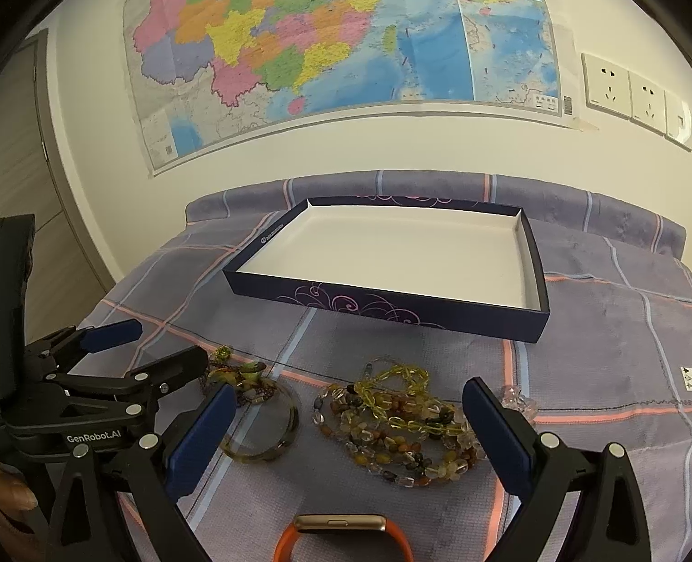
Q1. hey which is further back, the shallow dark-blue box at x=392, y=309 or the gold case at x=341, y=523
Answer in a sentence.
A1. Seen from the camera, of the shallow dark-blue box at x=392, y=309 and the gold case at x=341, y=523 the further one is the shallow dark-blue box.

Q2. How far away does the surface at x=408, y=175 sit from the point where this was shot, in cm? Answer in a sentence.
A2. In this image, the depth of the surface at x=408, y=175 is roughly 39.7 cm.

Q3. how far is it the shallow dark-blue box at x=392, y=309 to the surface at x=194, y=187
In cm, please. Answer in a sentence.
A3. The Euclidean distance from the shallow dark-blue box at x=392, y=309 to the surface at x=194, y=187 measures 61.5 cm.

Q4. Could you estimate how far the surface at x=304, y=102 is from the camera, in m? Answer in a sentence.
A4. Along the camera's viewing axis, the surface at x=304, y=102 is 0.390 m out.

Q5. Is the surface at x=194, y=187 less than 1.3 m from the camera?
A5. Yes

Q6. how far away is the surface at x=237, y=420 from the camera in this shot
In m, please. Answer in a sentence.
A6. The camera sees the surface at x=237, y=420 at a depth of 0.164 m.

